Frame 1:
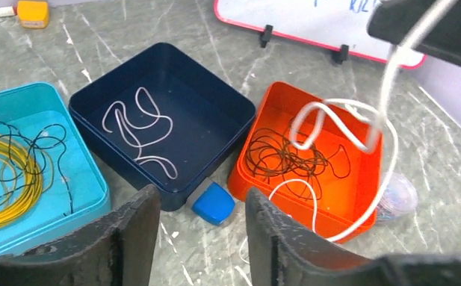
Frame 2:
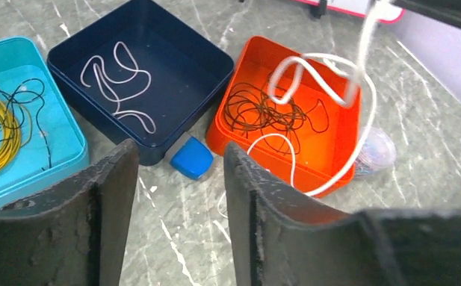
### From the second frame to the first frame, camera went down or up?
up

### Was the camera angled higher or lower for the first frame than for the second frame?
higher

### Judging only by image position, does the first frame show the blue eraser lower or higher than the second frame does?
lower

